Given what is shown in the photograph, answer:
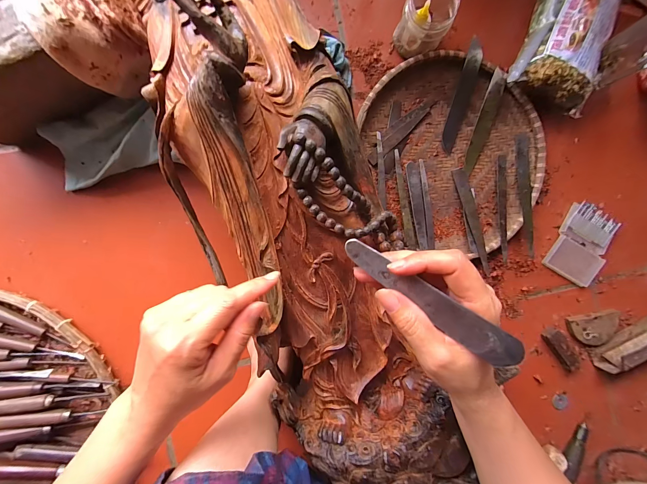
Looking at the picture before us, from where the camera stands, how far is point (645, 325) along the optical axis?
1.717 feet

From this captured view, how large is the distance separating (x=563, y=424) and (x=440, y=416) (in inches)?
17.46

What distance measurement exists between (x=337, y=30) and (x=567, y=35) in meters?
0.364

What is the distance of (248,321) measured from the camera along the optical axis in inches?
8.13

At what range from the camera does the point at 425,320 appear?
0.186 m

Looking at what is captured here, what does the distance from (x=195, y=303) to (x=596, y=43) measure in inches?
27.14

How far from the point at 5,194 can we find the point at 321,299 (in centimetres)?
52.3

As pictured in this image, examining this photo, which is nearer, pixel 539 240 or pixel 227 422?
pixel 227 422

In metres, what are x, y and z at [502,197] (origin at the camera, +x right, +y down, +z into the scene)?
(0.316, -0.078, 0.486)

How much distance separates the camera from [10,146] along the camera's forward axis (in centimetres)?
41.8

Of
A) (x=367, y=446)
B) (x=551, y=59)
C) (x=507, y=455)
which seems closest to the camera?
(x=507, y=455)

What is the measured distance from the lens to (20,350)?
418 millimetres

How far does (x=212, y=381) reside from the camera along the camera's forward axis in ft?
0.648

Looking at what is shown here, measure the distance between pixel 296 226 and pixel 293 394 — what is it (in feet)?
0.776

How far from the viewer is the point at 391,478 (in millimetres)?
273

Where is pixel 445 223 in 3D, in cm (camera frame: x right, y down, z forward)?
(21.7, -3.3, 49.2)

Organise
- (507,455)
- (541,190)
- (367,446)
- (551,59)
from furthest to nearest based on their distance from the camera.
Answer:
(541,190), (551,59), (367,446), (507,455)

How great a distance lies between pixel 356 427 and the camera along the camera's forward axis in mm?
295

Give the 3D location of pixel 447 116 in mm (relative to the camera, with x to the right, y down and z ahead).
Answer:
(217, -220, 481)

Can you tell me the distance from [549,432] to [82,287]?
0.857 m

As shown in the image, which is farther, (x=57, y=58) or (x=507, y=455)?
(x=57, y=58)

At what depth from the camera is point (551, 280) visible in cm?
51.6

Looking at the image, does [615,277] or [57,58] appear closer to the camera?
[57,58]
